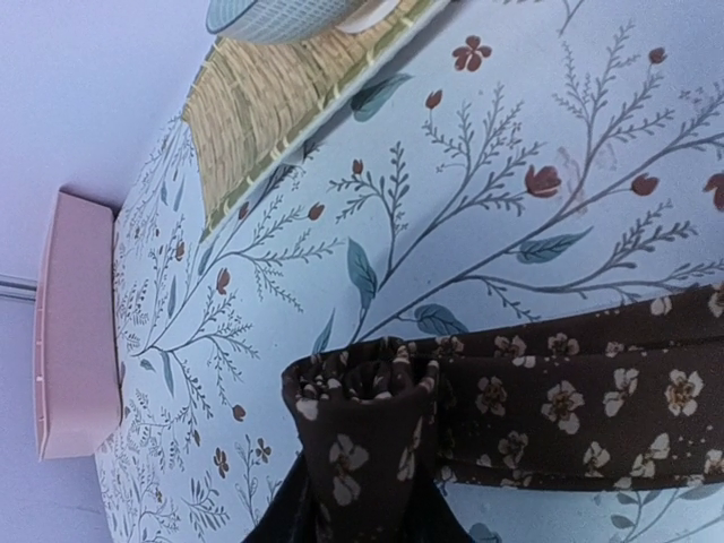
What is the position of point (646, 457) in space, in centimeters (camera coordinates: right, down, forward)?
(7.1, 4.7, 6.9)

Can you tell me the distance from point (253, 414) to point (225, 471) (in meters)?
0.05

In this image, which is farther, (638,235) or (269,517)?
(638,235)

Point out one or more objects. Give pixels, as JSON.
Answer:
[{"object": "small loose roll", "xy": [362, 390]}]

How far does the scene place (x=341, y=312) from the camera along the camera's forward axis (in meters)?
0.15

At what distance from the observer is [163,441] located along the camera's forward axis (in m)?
0.25

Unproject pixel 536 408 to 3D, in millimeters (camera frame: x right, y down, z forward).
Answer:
(47, 37, 89)

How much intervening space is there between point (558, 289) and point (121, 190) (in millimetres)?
505

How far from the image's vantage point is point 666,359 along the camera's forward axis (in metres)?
0.07

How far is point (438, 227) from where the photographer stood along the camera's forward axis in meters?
0.13

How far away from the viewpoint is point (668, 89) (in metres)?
0.08

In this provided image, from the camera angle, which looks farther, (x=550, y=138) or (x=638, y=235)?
(x=550, y=138)

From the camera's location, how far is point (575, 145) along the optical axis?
0.325 feet

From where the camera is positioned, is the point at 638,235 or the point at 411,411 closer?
the point at 411,411

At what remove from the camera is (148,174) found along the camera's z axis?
0.35 metres

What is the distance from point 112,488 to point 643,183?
54.0 cm

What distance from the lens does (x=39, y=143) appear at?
1.055 ft

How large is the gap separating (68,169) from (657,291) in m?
0.54
